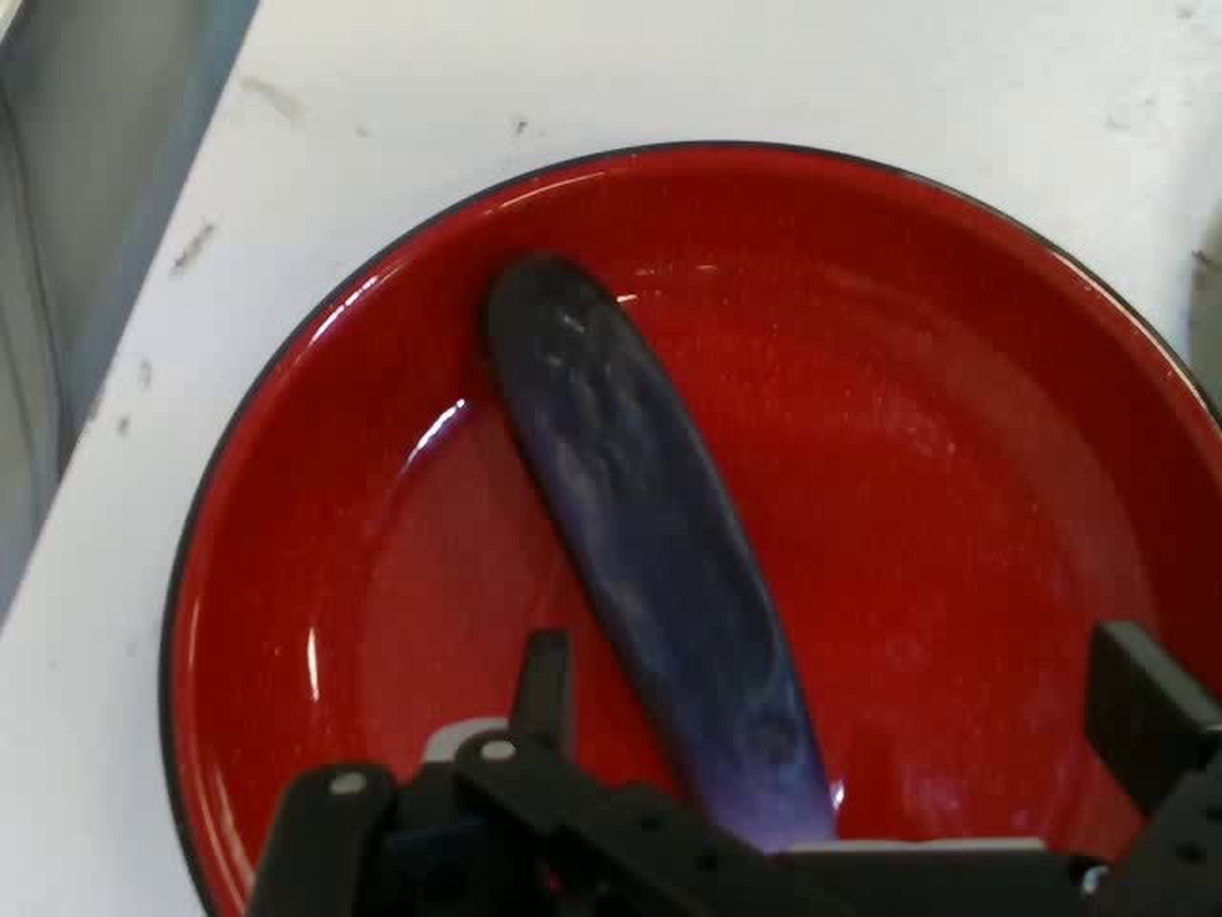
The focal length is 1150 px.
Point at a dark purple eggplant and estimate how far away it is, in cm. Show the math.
Location: (650, 535)
Endpoints: (587, 590), (738, 518)
Apparent span = √((738 − 587)² + (590 − 518)²) = 167 px
Physical span ≈ 3.8 cm
Depth = focal length × physical span ÷ apparent span = 1150 × 3.8 ÷ 167 = 26.2 cm
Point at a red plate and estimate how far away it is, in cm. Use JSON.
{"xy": [957, 384], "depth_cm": 30.1}
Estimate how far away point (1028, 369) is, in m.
0.291
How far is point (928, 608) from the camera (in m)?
0.284
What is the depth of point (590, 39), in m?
0.354
